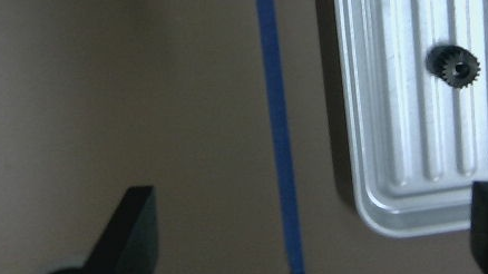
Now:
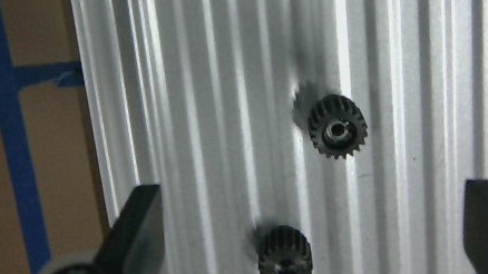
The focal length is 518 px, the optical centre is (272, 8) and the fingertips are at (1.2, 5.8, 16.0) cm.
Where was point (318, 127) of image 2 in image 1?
out of view
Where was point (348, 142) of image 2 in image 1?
out of view
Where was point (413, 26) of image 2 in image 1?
out of view
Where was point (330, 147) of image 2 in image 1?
out of view
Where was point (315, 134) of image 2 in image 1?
out of view
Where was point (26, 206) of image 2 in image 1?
[267, 37]
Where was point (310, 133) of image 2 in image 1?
out of view
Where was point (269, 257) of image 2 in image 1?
[449, 61]
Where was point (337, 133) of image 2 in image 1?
out of view
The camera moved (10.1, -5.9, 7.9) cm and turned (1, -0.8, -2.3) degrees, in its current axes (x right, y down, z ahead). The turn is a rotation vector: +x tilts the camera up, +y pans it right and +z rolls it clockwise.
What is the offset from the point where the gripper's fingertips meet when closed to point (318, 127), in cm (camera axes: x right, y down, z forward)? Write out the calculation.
Same point in image 1: out of view, so can't triangulate
Estimated depth ≈ 19.2 cm
Right of the camera = (x − centre x) × depth / focal length = (318 − 272) × 19.2 / 518 = 1.7 cm
Down from the camera = (y − centre y) × depth / focal length = (127 − 8) × 19.2 / 518 = 4.4 cm
From the fingertips = (right, down, depth) − fingertips = (1.7, 4.4, 19.2) − (1.2, 5.8, 16.0) = (0.5, -1.4, 3.2) cm
Between the fingers? no
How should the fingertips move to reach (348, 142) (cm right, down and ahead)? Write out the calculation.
Same point in image 1: out of view, so can't triangulate
Estimated depth ≈ 19.5 cm
Right of the camera = (x − centre x) × depth / focal length = (348 − 272) × 19.5 / 518 = 2.9 cm
Down from the camera = (y − centre y) × depth / focal length = (142 − 8) × 19.5 / 518 = 5.0 cm
From the fingertips = (right, down, depth) − fingertips = (2.9, 5.0, 19.5) − (1.2, 5.8, 16.0) = (1.7, -0.8, 3.5) cm
Between the fingers? no
